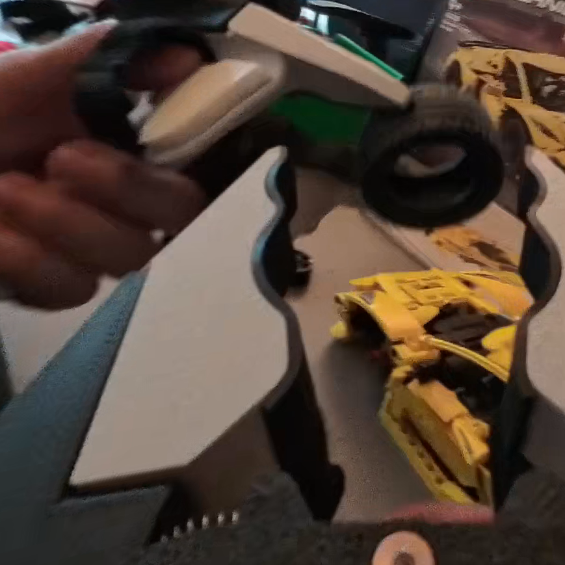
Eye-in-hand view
Give the 3D distance separating the spot at column 285, row 113 and the grey table @ column 357, row 453.
Answer:
17.7 centimetres
Quick check: how far is the spot at column 245, row 382 from the yellow lego car @ column 437, row 359?
Answer:
22.9 centimetres
How far is the tyre @ column 431, row 170 from me, looking through this camera?
Answer:
14.8 centimetres
Which is the far one, the spot at column 245, row 382 or the yellow lego car @ column 437, row 359?
Answer:
the yellow lego car @ column 437, row 359
